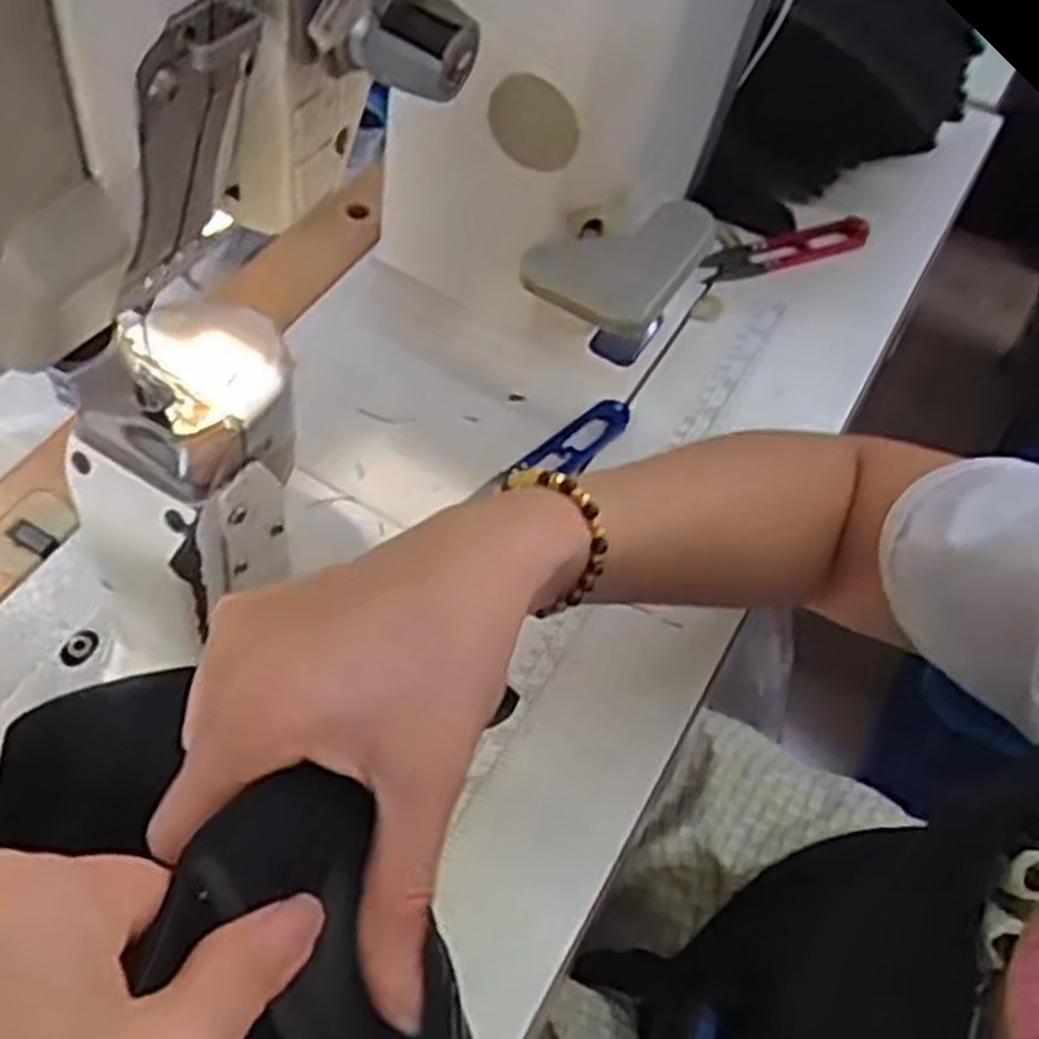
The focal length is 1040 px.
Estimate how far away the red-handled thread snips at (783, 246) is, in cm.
64.0
